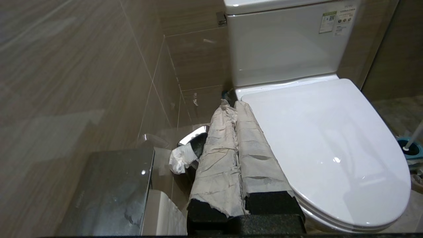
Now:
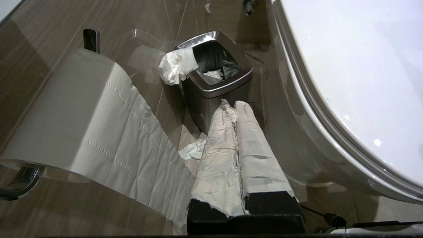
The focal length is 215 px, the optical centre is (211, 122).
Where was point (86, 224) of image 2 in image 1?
out of view
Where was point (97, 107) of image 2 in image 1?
[157, 217]
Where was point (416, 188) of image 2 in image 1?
[346, 224]
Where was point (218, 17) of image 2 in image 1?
[204, 106]
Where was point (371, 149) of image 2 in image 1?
[315, 203]
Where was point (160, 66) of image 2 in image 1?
[169, 163]
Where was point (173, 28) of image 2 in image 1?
[173, 129]
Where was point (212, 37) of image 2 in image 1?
[203, 130]
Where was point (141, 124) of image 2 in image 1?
[173, 218]
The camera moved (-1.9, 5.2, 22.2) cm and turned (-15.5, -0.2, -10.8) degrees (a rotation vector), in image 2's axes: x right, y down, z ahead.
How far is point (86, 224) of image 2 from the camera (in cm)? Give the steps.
Match in image 1: out of view, so can't triangulate
Depth by eye: about 30.8 cm
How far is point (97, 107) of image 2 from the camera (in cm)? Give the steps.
Match in image 1: (157, 217)
Lens distortion: small
Corrected for the turn = (157, 217) rotated by (15.5, 0.2, 10.8) degrees = (151, 143)
Shift in x = 151 - 97 = 54 px
Pixels from centre = 151 - 211 = -60 px
Depth = (focal length * move right - pixels from centre * move ahead) / shift = (215 * (-1.9) - (-60) * 22.2) / 54 = (-408.5 - (-1332)) / 54 = 923.5 / 54 = 17.1 cm
